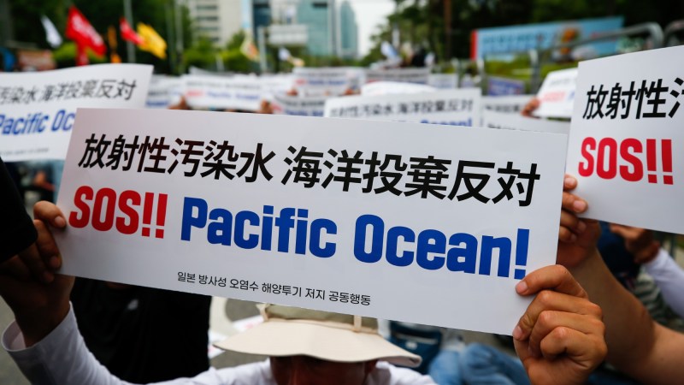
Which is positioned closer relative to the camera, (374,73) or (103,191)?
(103,191)

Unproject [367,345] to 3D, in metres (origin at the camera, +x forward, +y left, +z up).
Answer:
(1.54, -0.08, -0.47)

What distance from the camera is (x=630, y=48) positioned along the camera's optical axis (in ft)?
46.1

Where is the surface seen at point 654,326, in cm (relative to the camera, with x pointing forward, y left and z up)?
(168, -105, -45)

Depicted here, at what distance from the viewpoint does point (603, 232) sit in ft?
9.03

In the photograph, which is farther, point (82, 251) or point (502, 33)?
point (502, 33)

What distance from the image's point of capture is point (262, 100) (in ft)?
20.0

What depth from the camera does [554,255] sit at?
110 centimetres

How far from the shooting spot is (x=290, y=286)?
1.21m

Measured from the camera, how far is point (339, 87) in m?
7.51

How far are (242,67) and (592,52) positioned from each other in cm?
4199

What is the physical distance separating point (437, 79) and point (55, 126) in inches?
280

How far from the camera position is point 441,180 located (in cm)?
116

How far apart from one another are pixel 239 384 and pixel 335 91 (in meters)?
6.21

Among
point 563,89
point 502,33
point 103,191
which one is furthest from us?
point 502,33

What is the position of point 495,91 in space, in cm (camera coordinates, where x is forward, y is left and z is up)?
(850, -262, 171)

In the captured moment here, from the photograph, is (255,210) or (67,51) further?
(67,51)

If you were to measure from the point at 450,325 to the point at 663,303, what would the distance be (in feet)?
8.12

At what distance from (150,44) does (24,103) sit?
18649mm

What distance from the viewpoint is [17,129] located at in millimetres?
2074

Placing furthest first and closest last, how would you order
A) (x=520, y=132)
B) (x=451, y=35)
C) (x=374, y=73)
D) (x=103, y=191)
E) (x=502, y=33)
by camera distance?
(x=451, y=35), (x=502, y=33), (x=374, y=73), (x=103, y=191), (x=520, y=132)

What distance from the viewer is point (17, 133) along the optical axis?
2.06 meters

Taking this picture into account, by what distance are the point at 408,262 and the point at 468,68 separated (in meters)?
14.1
